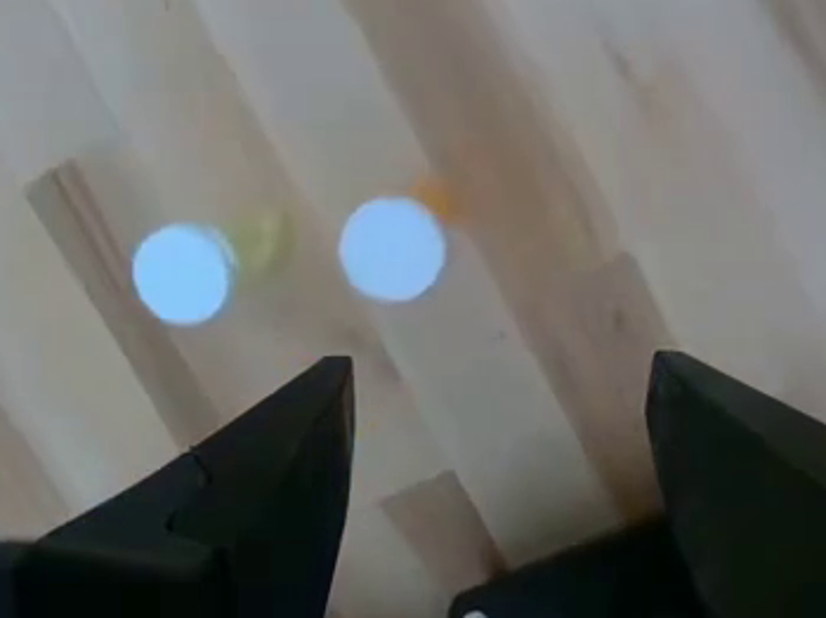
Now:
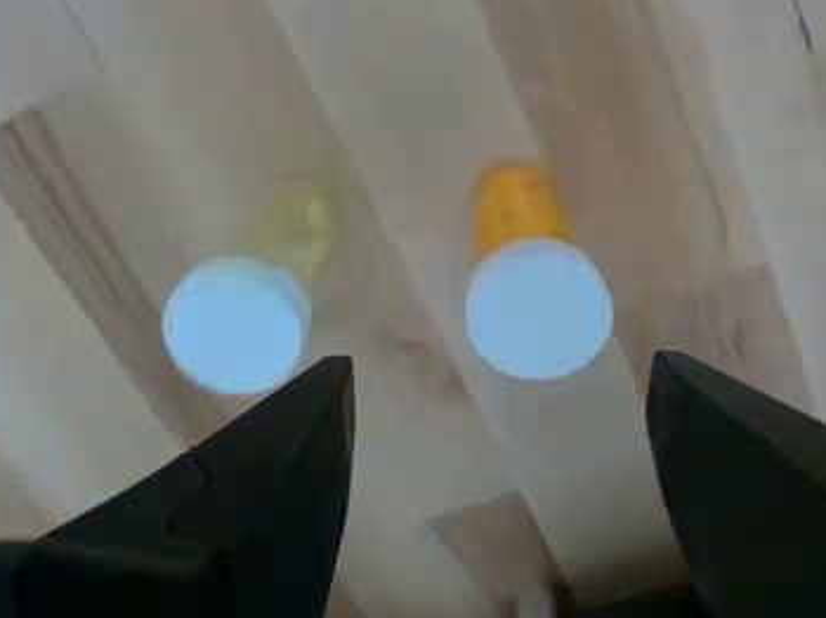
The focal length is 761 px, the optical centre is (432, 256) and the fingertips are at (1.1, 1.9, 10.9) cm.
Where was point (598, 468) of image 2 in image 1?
[514, 442]
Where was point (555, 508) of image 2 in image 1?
[484, 482]
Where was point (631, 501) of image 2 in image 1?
[544, 470]
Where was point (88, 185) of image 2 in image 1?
[108, 218]
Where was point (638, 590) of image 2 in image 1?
[557, 549]
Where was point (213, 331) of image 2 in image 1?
[180, 308]
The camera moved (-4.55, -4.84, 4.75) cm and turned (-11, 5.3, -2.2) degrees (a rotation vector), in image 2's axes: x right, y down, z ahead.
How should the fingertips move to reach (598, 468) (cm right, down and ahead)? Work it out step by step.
Match in image 1: (514, 442)
Lens distortion: small
Without the rotation = (514, 442) rotated by (11, -5.3, 2.2) degrees = (438, 293)
Parallax in y = 293 - 468 = -175 px
Pixels from centre = 293 - 256 = 37 px
Depth = (focal length · move down - pixels from centre · move ahead) / parallax = (761 · (-4.84) - 37 · 4.75) / (-175) = (-3683.24 - 175.75) / (-175) = -3858.99 / (-175) = 22.1 cm
Right of the camera = (x - centre x) · depth / focal length = (598 - 432) · 22.1 / 761 = 4.8 cm
Down from the camera = (y - centre y) · depth / focal length = (468 - 256) · 22.1 / 761 = 6.2 cm
Offset = (right, down, depth) - fingertips = (4.8, 6.2, 22.1) - (1.1, 1.9, 10.9) = (3.7, 4.3, 11.2) cm
Between the fingers? no
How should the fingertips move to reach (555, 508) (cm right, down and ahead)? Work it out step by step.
Match in image 1: (484, 482)
Lens distortion: small
Without the rotation = (484, 482) rotated by (11, -5.3, 2.2) degrees = (407, 330)
Parallax in y = 330 - 508 = -178 px
Pixels from centre = 330 - 256 = 74 px
Depth = (focal length · move down - pixels from centre · move ahead) / parallax = (761 · (-4.84) - 74 · 4.75) / (-178) = (-3683.24 - 351.5) / (-178) = -4034.74 / (-178) = 22.7 cm
Right of the camera = (x - centre x) · depth / focal length = (555 - 432) · 22.7 / 761 = 3.7 cm
Down from the camera = (y - centre y) · depth / focal length = (508 - 256) · 22.7 / 761 = 7.5 cm
Offset = (right, down, depth) - fingertips = (3.7, 7.5, 22.7) - (1.1, 1.9, 10.9) = (2.6, 5.6, 11.8) cm
Between the fingers? no
